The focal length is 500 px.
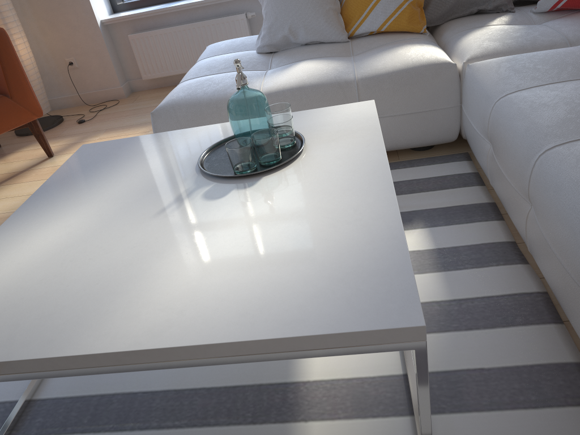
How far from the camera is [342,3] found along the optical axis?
2.58 m

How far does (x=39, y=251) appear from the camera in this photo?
1.25 m

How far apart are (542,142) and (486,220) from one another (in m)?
0.46

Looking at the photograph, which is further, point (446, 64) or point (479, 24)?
point (479, 24)

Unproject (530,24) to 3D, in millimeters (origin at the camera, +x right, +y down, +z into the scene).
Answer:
(1105, -887, 2309)

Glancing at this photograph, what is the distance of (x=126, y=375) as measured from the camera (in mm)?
1436

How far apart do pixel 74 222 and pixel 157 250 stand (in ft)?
1.14

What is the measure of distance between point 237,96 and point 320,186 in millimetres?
426

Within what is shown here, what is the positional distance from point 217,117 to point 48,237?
3.48ft

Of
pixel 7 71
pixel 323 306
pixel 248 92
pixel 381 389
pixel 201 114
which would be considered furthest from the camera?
pixel 7 71

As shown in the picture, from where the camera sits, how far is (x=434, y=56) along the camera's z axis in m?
2.08

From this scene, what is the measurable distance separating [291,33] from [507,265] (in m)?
1.65

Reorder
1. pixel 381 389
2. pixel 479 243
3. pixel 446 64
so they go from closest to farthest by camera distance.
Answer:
pixel 381 389 → pixel 479 243 → pixel 446 64

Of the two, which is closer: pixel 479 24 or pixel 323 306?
pixel 323 306

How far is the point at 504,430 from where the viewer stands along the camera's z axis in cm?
109

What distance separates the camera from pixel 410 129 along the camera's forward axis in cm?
216

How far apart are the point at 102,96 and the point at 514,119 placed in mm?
3474

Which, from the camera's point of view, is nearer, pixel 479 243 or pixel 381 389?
pixel 381 389

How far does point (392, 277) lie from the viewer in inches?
36.2

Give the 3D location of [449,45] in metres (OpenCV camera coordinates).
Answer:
(0.73, -0.79, 2.30)

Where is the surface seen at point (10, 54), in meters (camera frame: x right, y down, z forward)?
(-1.59, -0.93, 2.86)

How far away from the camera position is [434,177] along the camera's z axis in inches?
81.5

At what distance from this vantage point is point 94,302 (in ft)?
3.36
